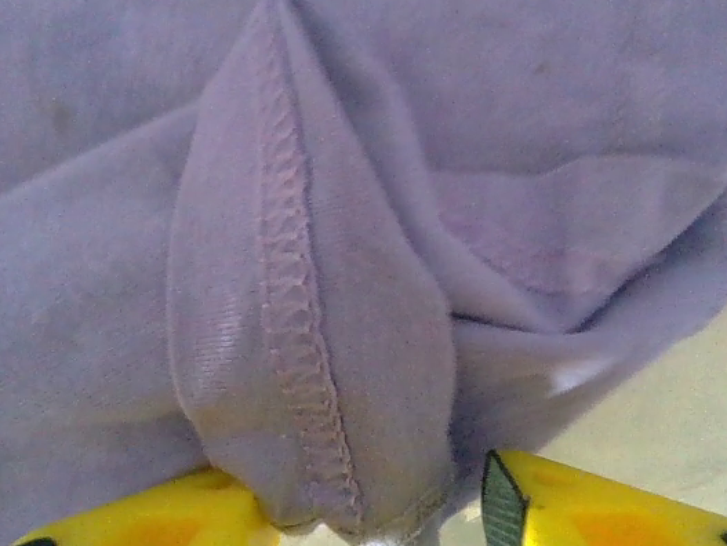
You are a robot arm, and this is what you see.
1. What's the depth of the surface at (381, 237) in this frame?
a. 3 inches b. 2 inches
a.
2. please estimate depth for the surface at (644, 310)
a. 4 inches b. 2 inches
a.
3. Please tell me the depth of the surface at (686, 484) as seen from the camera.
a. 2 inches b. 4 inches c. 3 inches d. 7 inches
b.
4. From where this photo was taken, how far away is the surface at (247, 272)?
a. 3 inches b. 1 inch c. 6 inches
a.
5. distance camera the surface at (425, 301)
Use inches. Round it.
3 inches.
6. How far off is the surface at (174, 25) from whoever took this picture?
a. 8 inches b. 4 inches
b.
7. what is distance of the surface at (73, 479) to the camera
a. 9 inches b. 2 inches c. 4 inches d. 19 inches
c.
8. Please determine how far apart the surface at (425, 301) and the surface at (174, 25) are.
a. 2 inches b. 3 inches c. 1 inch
b.
